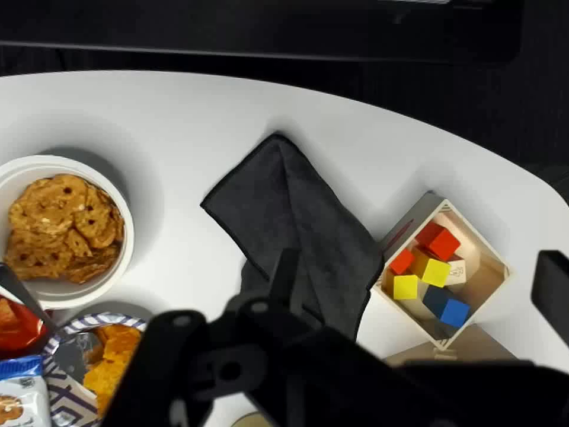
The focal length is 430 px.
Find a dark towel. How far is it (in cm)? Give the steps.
Pixel: (273, 203)
Edge pixels: (230, 171), (358, 325)
Apparent size = √((358 - 230)² + (325 - 171)²) = 200 px
Actual size ≈ 24.5 cm
Depth = focal length · actual size / apparent size = 430 · 24.5 / 200 = 52.7 cm
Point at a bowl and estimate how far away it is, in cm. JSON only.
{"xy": [60, 294], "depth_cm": 45.0}
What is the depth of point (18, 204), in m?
0.45
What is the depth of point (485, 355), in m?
0.51
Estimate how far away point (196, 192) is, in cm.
50.7
